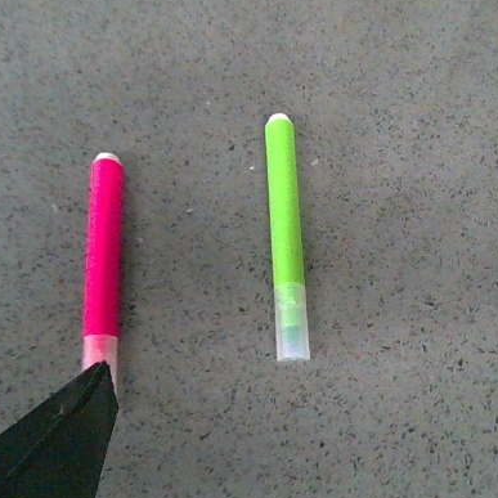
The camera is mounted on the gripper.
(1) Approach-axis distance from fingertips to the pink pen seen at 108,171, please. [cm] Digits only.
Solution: 17.3
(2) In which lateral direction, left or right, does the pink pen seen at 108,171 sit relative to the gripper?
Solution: left
